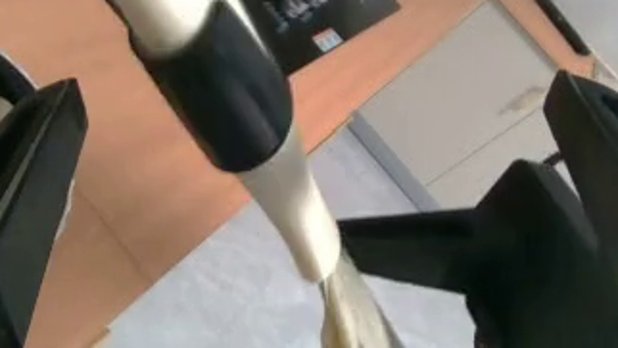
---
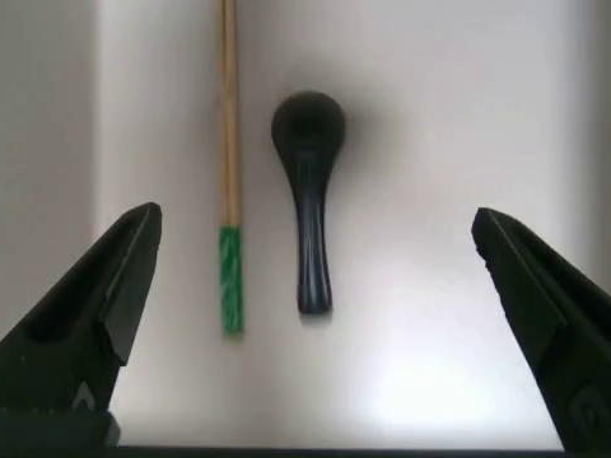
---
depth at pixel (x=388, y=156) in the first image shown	7.1 ft
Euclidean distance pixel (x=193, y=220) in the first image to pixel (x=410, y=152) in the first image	5.4 ft
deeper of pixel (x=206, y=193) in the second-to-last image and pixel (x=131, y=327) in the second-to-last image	pixel (x=131, y=327) in the second-to-last image
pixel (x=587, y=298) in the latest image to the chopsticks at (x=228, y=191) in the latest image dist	0.7 ft
